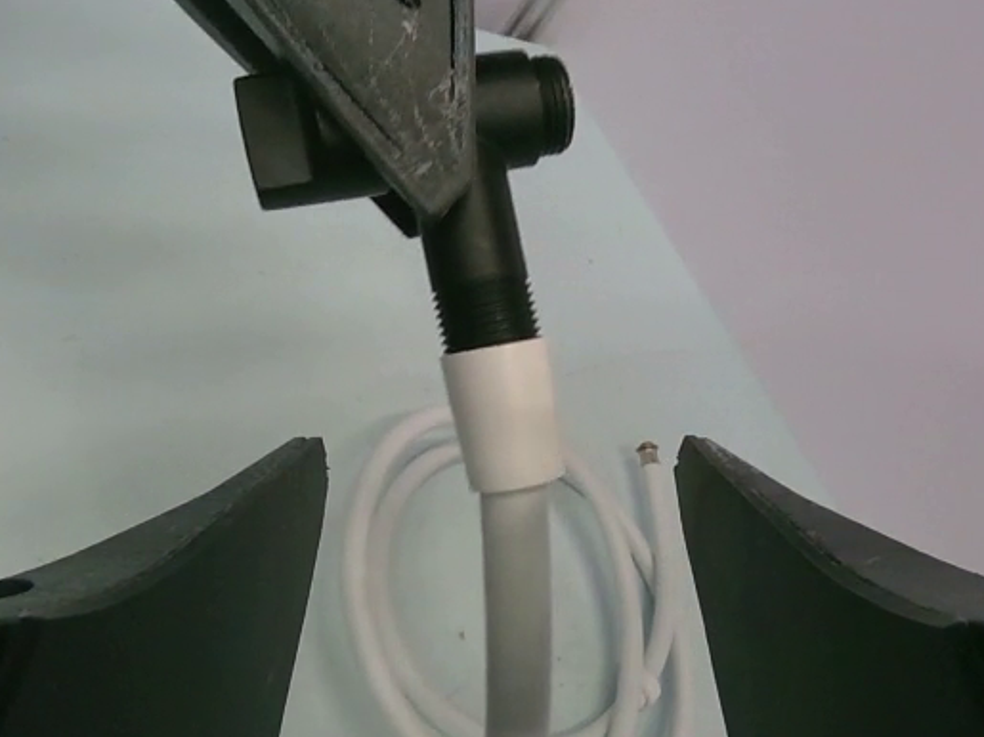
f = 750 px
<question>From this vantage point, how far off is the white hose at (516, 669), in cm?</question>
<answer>15 centimetres.</answer>
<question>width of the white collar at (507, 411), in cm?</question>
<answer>2 centimetres.</answer>
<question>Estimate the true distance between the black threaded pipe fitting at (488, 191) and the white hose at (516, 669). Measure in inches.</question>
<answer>4 inches.</answer>
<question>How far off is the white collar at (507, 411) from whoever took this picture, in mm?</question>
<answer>145 millimetres.</answer>
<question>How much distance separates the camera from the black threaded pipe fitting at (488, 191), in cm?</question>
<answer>15 centimetres.</answer>
